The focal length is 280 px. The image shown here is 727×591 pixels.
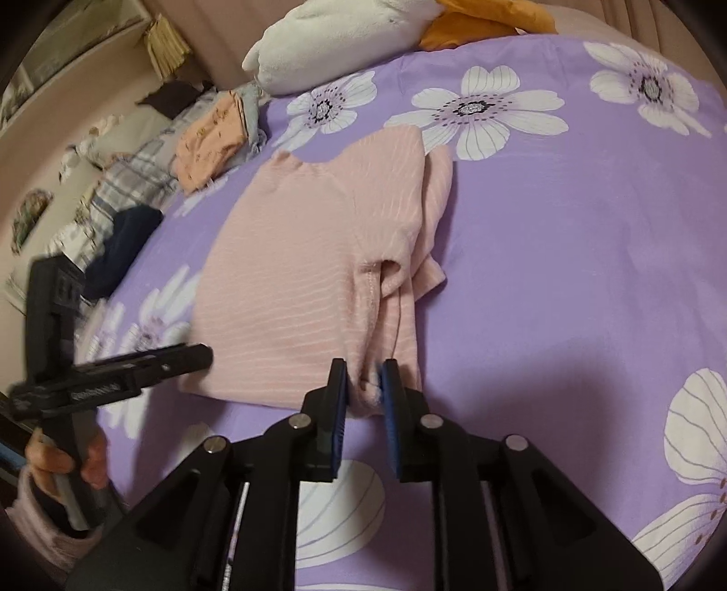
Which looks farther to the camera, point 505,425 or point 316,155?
point 316,155

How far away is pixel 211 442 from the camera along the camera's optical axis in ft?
0.208

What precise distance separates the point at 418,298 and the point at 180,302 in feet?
0.954

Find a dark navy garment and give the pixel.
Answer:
(122, 245)

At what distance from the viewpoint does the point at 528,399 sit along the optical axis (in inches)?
4.11

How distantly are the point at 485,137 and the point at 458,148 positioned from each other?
3.5 cm

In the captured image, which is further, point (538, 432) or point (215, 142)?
point (215, 142)

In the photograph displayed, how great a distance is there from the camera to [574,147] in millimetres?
172

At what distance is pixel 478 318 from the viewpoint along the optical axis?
0.446ft

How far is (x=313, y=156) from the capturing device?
35.6 centimetres

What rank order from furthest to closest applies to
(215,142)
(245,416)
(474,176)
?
(215,142) > (474,176) > (245,416)

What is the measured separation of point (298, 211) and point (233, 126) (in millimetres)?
477

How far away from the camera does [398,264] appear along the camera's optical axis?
0.138m

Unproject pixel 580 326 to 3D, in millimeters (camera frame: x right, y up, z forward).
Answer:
(108, -15, 109)

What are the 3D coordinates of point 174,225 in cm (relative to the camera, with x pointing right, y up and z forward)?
(-44.0, 16.5, 51.9)

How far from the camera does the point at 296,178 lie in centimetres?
25.3

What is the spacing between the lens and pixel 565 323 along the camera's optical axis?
0.372ft

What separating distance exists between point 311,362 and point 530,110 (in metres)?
0.345

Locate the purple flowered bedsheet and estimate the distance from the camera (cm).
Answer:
[567,250], 13.2 cm
